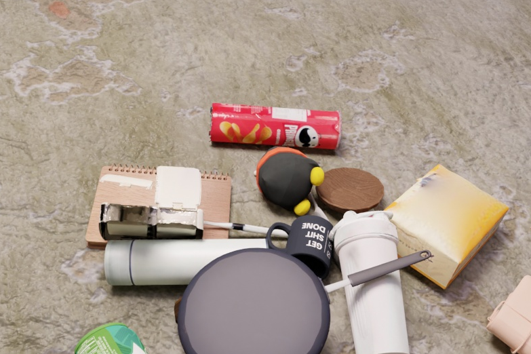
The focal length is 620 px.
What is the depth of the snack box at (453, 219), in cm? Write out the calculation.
Edge pixels: (479, 188), (412, 267)
Real size parallel to the image plane ≈ 16.8 cm
Size in the image = √((479 - 412)² + (267 - 188)²) = 104 px
Depth = focal length × real size / size in the image = 620 × 16.8 / 104 = 100.2 cm
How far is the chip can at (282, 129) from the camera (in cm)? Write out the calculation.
Edge pixels: (211, 122), (340, 131)
Real size parallel to the image plane ≈ 23.2 cm
Size in the image = √((340 - 211)² + (131 - 122)²) = 129 px
Depth = focal length × real size / size in the image = 620 × 23.2 / 129 = 111.5 cm
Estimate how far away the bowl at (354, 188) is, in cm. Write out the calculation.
Edge pixels: (315, 190), (384, 190)
Real size parallel to the image plane ≈ 11.6 cm
Size in the image = 384 - 315 = 69 px
Depth = focal length × real size / size in the image = 620 × 11.6 / 69 = 104.2 cm
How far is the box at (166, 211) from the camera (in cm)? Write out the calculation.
Edge pixels: (100, 210), (203, 211)
Real size parallel to the image plane ≈ 14.2 cm
Size in the image = √((203 - 100)² + (211 - 210)²) = 103 px
Depth = focal length × real size / size in the image = 620 × 14.2 / 103 = 85.5 cm
